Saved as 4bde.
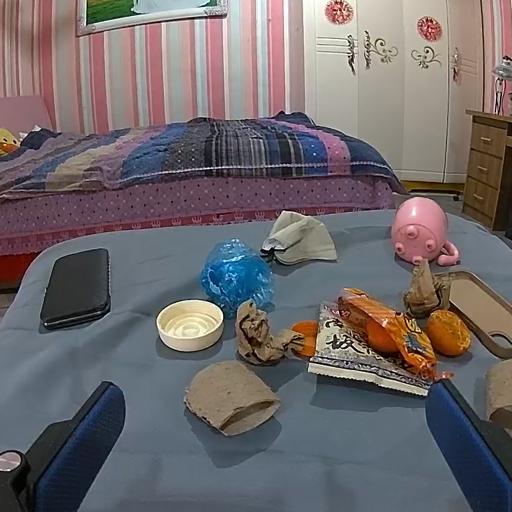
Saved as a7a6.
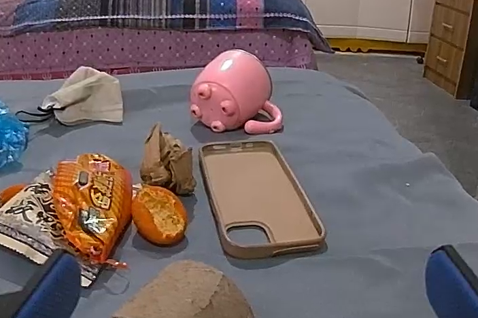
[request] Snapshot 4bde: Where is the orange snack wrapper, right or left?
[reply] Right
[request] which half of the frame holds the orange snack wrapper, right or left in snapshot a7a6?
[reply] Left
